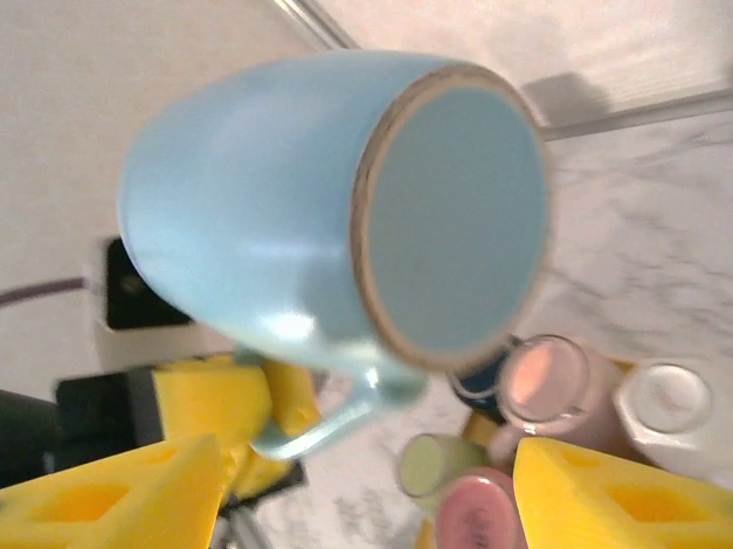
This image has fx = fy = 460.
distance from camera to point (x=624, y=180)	54 cm
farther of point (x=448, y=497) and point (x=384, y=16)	point (x=384, y=16)
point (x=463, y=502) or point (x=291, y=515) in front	point (x=463, y=502)
